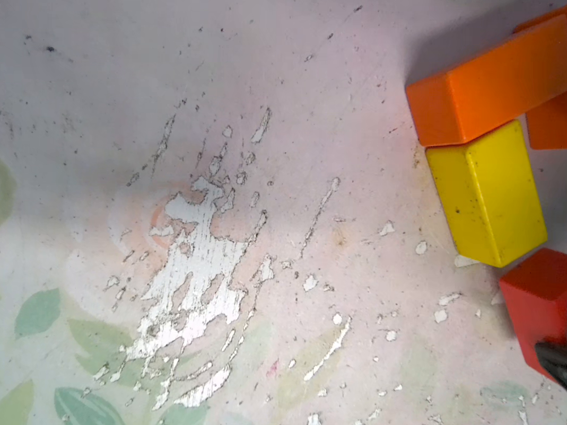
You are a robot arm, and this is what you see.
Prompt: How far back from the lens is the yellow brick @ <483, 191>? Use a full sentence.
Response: From where the picture was taken, the yellow brick @ <483, 191> is about 0.169 meters away.

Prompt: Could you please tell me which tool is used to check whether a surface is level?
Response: A spirit level

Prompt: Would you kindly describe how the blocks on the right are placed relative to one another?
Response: The yellow block sits next to an orange block, with a red block on its other side.

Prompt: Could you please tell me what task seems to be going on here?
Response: Handling or stacking coloured blocks

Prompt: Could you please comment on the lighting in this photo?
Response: The lighting is fairly soft and uneven, with some shadow near the blocks and a brighter patch on the worn surface.

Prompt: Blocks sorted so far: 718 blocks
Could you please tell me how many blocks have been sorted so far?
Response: So far, 718 blocks have been sorted.

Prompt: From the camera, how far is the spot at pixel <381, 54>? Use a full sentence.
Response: The spot at pixel <381, 54> has a depth from the camera of 0.177 meters.

